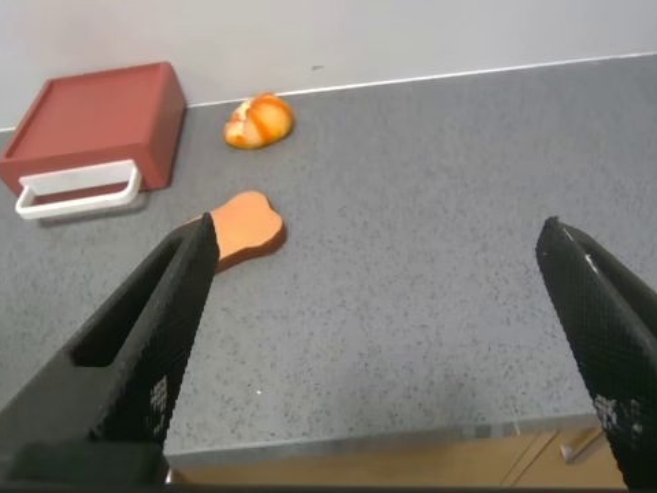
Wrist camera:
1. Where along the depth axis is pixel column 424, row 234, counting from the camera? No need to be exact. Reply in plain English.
Approximately 51 cm.
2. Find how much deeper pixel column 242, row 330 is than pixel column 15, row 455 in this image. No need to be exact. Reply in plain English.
That's about 40 cm.
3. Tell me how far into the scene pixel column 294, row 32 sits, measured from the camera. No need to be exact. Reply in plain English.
It's roughly 67 cm from the lens.
